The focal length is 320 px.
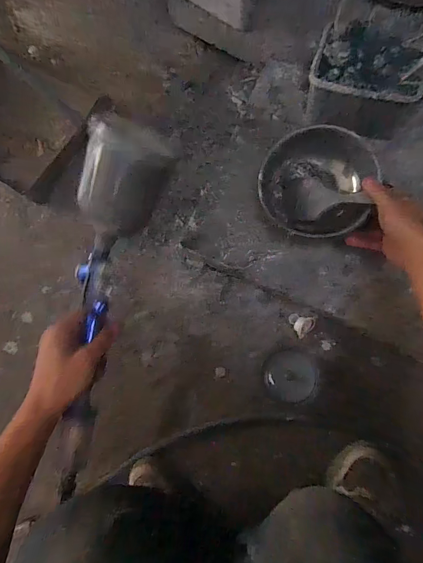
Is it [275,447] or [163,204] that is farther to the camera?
[163,204]

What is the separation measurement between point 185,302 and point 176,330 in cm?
5.9

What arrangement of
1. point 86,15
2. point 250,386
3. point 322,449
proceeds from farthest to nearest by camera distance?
point 86,15
point 250,386
point 322,449

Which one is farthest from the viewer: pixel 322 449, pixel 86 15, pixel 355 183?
pixel 86 15

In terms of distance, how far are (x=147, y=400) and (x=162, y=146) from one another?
1.672 ft

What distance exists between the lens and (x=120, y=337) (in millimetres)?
657

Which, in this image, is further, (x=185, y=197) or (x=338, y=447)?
(x=185, y=197)

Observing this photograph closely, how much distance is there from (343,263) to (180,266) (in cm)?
30.1

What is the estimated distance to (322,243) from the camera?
535mm

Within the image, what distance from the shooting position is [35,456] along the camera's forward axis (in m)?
0.326

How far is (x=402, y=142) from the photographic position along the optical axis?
0.529 m

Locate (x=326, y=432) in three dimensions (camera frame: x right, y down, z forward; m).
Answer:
(0.194, 0.255, 0.546)

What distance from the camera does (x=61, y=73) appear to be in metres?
0.706

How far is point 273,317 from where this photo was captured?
0.607 m

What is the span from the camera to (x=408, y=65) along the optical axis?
1.445ft

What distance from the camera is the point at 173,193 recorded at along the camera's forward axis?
2.112 feet

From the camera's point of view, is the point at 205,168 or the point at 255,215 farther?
the point at 205,168

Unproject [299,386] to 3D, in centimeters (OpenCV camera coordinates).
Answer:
(15.8, 19.0, 58.3)

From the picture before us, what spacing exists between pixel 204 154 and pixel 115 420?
0.557 metres

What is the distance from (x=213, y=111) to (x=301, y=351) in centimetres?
51.0

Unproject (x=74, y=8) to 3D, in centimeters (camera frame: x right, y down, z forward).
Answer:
(-29.1, -58.0, 68.9)

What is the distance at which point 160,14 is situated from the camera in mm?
685

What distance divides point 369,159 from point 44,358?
0.501m
